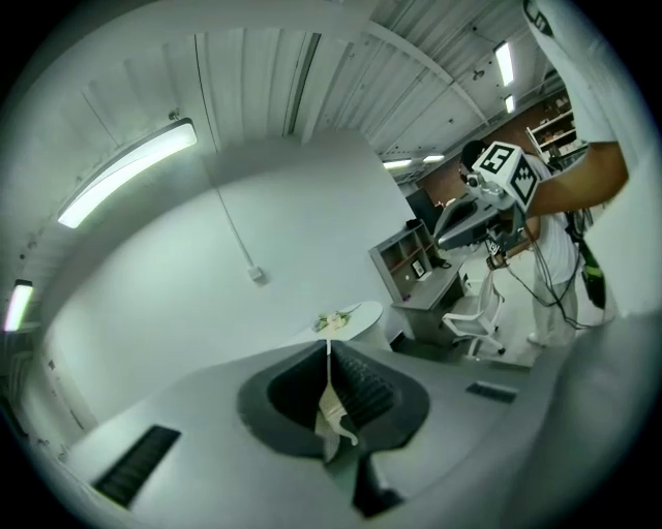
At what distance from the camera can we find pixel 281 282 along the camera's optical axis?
47.03 inches

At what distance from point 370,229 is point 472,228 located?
1.467m

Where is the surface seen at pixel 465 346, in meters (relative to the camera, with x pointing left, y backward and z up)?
(-1.162, -1.000, -0.706)

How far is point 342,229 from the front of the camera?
145.9cm

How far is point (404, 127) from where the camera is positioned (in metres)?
2.201

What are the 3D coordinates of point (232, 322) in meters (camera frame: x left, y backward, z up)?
(0.735, -1.015, -0.436)

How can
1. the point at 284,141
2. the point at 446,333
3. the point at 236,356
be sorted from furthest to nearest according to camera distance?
the point at 284,141
the point at 446,333
the point at 236,356

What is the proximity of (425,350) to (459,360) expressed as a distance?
0.346 m

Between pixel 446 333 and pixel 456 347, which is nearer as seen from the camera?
pixel 456 347

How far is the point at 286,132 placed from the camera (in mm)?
1385

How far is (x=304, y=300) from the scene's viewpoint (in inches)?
48.64

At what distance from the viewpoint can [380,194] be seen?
5.654ft

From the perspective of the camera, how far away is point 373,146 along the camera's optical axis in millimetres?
2518

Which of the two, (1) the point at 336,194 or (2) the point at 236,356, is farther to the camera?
(1) the point at 336,194

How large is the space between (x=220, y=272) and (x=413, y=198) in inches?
101.38

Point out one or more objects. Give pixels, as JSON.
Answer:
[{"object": "stool", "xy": [334, 415]}]

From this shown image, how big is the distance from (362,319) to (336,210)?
1050mm

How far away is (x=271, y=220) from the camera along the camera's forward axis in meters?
1.235
